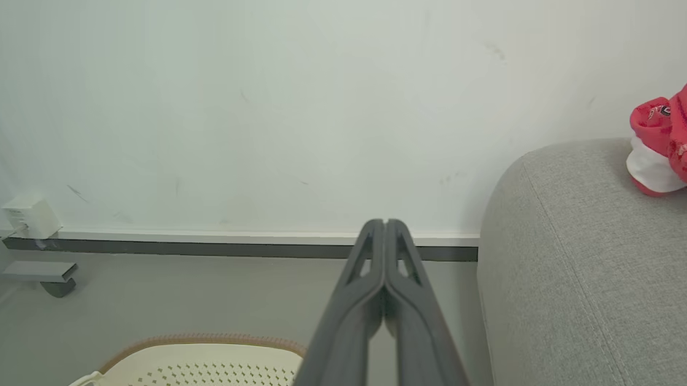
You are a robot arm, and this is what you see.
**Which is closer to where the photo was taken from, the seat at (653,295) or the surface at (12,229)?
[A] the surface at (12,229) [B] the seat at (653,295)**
[B] the seat at (653,295)

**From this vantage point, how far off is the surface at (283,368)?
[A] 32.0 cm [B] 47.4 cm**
[B] 47.4 cm

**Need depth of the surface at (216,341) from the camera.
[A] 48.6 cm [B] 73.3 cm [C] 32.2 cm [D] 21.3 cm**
[A] 48.6 cm

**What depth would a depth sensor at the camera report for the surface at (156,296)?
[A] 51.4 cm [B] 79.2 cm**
[B] 79.2 cm

